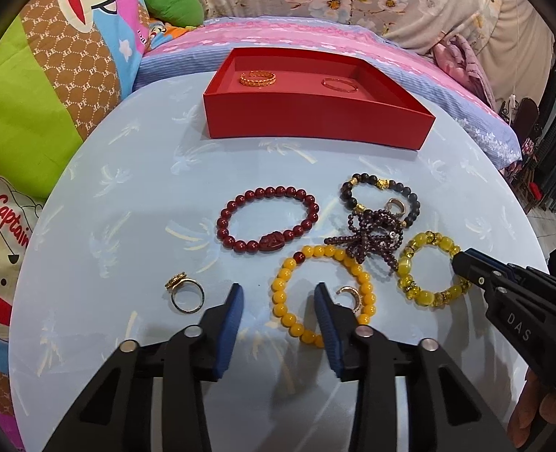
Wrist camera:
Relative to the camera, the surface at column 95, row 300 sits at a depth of 109 mm.
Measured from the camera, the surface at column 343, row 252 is 139 mm away.
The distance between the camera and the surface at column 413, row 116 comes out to 182 mm.
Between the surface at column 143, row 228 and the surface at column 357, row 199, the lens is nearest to the surface at column 143, row 228.
